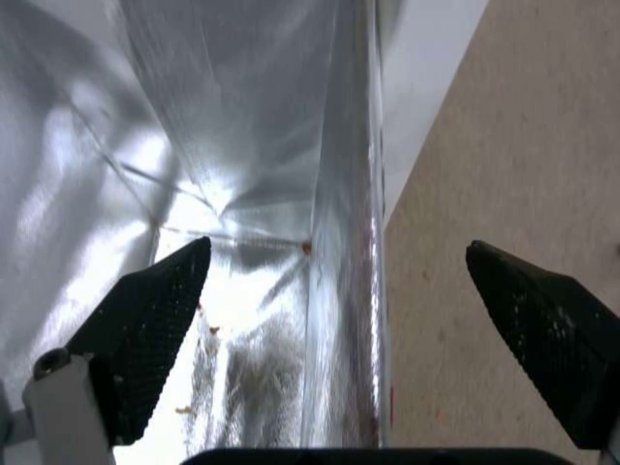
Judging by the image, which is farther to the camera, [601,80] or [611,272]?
[601,80]

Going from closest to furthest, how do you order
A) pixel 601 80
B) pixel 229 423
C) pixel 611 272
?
1. pixel 229 423
2. pixel 611 272
3. pixel 601 80

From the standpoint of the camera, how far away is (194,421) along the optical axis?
1.028 feet

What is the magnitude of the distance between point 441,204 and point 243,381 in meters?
0.287

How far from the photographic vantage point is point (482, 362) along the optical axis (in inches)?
13.41

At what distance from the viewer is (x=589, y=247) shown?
1.257ft

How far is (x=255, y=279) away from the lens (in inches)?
14.05

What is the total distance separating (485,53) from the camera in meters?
0.485

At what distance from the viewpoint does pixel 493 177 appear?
0.410 metres

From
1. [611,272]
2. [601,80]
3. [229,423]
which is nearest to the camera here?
[229,423]

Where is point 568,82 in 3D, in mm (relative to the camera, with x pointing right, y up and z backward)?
(388, 172, -463)

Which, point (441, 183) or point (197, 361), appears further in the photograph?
point (441, 183)

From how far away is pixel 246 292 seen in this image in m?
0.352

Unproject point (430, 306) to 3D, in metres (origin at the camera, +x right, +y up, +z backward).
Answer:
(0.138, -0.062, -0.357)

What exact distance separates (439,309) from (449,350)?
35mm

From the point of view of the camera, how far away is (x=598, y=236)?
0.388 m

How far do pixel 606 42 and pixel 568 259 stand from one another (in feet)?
1.031

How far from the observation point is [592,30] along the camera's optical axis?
0.497 metres

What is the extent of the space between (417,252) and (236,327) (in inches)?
8.68

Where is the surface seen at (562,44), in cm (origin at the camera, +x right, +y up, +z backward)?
(40.0, 22.6, -48.8)

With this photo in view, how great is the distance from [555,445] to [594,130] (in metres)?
0.334

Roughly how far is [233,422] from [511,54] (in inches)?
21.74
